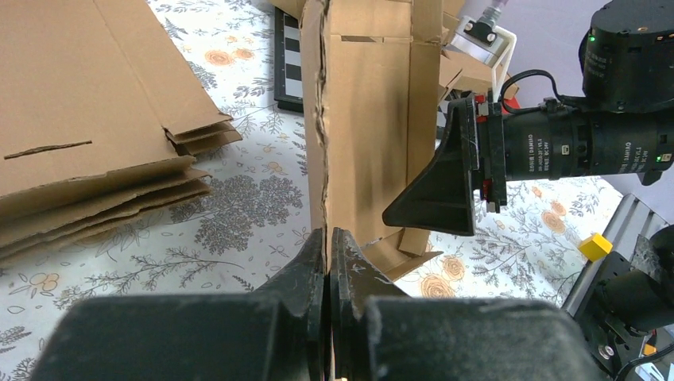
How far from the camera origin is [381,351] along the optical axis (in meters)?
0.031

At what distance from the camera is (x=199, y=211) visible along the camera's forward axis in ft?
1.047

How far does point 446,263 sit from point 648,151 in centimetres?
20.5

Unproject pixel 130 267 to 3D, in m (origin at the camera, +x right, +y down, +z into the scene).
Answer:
(-0.165, 0.059, 0.269)

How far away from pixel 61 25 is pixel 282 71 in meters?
0.252

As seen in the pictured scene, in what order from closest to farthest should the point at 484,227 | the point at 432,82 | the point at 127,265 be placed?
the point at 127,265 → the point at 432,82 → the point at 484,227

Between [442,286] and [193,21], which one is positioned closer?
[442,286]

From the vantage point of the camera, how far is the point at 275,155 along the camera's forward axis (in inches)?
15.49

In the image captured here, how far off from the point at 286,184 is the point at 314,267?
28.2 centimetres

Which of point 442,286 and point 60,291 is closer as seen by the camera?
point 60,291

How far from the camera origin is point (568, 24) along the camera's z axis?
23.44 inches

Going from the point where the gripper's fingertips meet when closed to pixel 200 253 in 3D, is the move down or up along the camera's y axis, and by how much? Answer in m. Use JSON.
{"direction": "down", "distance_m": 0.033}

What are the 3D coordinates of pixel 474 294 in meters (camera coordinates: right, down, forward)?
(0.146, 0.108, 0.366)

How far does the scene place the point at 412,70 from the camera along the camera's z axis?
0.996 feet

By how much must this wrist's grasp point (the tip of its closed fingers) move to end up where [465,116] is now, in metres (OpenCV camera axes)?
(0.088, -0.071, 0.081)

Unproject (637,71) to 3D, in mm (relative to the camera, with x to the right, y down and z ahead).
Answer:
(177, -73, 200)

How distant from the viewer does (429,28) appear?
291mm

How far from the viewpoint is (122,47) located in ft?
1.285

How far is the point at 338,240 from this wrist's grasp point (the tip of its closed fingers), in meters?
0.025

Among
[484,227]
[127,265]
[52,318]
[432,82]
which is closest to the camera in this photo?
[52,318]

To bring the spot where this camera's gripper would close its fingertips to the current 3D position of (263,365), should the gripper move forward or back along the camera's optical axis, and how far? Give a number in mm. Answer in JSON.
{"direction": "back", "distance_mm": 118}

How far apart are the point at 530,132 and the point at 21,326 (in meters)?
0.380

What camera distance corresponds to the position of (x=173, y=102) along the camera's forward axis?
35.6 centimetres

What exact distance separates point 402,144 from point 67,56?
36.0 cm

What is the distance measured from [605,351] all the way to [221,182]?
447mm

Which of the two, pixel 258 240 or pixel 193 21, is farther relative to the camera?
pixel 193 21

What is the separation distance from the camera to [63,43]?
0.366 m
